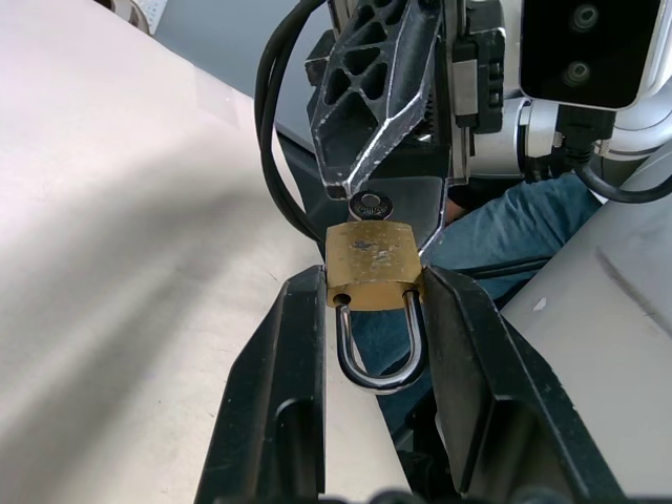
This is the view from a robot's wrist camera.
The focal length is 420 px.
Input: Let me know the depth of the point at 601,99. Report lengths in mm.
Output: Maybe 132 millimetres.
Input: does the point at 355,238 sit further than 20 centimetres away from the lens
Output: No
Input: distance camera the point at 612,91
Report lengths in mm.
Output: That's 129 millimetres.
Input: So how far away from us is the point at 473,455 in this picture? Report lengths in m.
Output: The camera is 0.067 metres from the point at 473,455.
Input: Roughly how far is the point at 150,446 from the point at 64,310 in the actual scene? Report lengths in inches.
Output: Around 3.1 inches.
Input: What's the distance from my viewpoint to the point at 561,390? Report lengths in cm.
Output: 6.3 centimetres.
